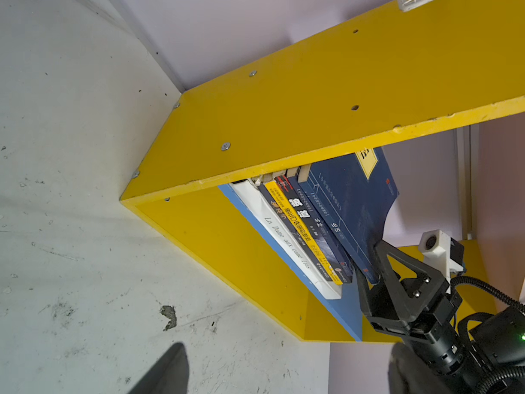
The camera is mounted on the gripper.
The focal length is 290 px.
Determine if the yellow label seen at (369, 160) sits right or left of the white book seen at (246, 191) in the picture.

right

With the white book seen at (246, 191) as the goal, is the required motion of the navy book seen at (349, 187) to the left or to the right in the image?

left

